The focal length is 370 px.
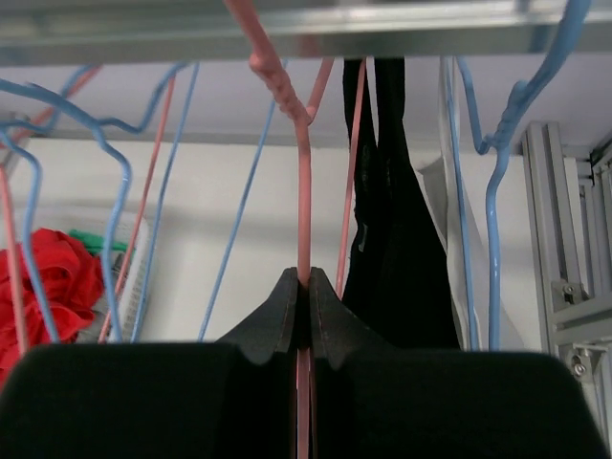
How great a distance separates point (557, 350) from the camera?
1.464ft

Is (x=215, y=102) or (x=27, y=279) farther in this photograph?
(x=215, y=102)

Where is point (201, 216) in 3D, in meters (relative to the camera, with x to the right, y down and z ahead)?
(-0.184, -0.031, 0.650)

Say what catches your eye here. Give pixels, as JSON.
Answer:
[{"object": "pink hanger", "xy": [302, 200]}]

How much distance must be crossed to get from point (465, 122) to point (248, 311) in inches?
17.75

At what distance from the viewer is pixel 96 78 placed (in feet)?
2.06

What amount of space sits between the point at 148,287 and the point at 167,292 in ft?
0.12

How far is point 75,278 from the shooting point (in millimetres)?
510

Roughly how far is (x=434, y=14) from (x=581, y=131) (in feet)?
2.02

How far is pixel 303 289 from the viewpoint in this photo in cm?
12.6

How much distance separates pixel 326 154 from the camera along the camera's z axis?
652 mm

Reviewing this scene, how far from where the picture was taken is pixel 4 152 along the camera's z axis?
76.8 centimetres

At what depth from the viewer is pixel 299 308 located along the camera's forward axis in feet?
0.38

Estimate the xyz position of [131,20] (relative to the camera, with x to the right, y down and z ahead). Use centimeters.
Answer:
(-5.2, -6.3, 10.8)

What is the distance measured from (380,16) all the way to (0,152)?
0.94 m

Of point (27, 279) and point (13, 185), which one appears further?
point (13, 185)

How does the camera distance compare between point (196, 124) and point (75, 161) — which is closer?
point (196, 124)

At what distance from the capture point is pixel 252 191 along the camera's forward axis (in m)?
0.65
